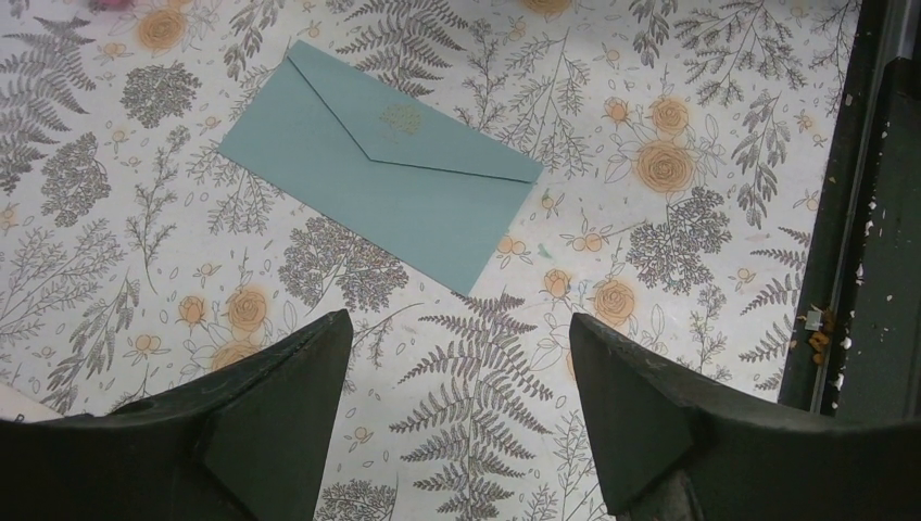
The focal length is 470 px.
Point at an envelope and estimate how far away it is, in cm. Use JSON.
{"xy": [424, 185], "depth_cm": 33.5}
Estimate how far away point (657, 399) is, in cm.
8.3
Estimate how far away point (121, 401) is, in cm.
30.8
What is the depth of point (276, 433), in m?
0.093
